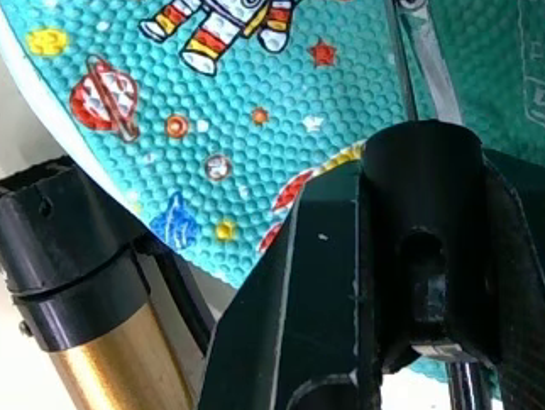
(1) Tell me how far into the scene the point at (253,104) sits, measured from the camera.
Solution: 0.117 meters.
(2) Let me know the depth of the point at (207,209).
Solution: 0.121 meters.
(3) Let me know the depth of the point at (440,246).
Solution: 0.080 meters.
